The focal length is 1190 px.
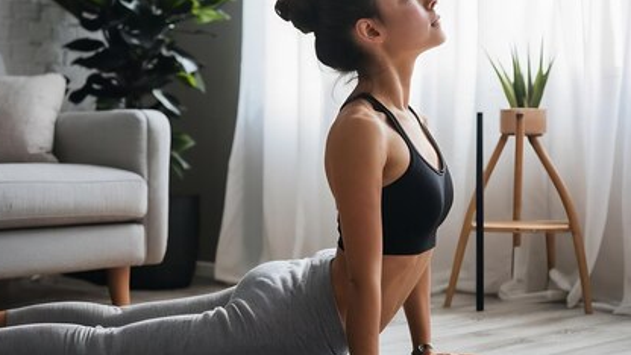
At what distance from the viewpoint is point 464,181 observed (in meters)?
4.09

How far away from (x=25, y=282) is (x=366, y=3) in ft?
8.94

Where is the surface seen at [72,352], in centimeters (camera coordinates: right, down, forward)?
(-48, 35, 234)

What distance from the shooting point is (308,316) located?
86.8 inches

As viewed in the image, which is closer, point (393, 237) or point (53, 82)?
point (393, 237)

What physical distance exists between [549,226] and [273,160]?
136 cm

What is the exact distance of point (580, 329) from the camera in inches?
129

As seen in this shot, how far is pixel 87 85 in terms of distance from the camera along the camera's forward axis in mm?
4417

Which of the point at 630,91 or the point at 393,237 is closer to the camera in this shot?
the point at 393,237

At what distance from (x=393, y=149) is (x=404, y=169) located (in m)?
0.04

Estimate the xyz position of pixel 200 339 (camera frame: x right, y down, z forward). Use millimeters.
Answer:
(-214, 302, 2227)

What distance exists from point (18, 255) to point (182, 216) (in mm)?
1050

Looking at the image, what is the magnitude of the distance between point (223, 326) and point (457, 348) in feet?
3.08

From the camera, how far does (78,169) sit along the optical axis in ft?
11.6

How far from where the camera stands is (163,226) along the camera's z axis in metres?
3.78

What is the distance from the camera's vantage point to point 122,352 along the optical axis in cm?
230

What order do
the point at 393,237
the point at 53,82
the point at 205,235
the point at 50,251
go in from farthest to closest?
1. the point at 205,235
2. the point at 53,82
3. the point at 50,251
4. the point at 393,237

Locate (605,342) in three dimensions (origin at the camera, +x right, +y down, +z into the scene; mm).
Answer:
(743, 421, 3075)

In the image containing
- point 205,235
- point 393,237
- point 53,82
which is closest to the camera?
point 393,237

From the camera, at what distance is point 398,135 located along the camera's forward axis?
217cm

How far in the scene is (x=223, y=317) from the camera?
2.23 m

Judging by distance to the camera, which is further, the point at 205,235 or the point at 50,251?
the point at 205,235

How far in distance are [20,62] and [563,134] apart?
6.95ft
